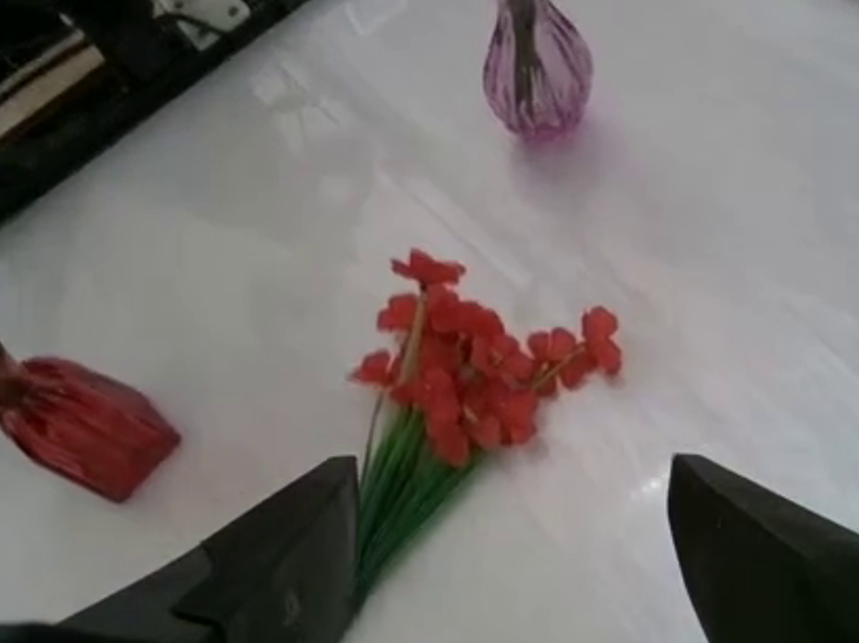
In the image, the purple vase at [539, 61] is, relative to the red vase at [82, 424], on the right.
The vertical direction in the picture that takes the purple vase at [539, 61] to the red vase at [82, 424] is down.
